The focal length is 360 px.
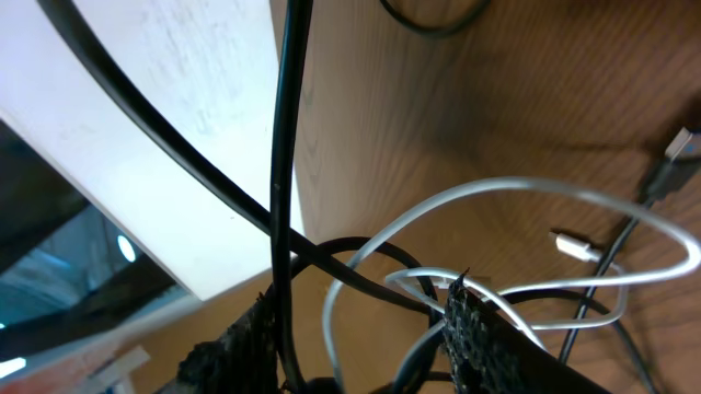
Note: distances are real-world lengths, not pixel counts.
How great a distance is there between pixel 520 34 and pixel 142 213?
2.278 ft

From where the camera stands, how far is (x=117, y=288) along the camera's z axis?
0.972m

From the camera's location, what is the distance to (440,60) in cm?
23.2

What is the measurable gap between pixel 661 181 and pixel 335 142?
368 millimetres

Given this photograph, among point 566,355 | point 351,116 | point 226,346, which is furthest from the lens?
point 351,116

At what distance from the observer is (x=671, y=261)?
153mm

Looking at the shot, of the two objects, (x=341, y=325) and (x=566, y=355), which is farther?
(x=341, y=325)

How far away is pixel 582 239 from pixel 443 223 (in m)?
0.132

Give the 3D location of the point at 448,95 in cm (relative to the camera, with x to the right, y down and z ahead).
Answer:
(6.9, -6.7, 24.0)

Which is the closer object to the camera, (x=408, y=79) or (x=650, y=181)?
(x=650, y=181)

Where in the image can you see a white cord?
[523, 184]

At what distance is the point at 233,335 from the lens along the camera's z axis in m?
0.075

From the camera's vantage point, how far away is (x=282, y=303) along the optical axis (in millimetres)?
95

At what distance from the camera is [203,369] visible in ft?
0.205

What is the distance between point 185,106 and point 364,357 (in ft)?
2.577

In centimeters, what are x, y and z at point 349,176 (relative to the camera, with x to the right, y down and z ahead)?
(0.4, -2.5, 48.4)

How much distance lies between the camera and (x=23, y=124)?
1.474 feet

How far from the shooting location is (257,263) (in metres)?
1.045
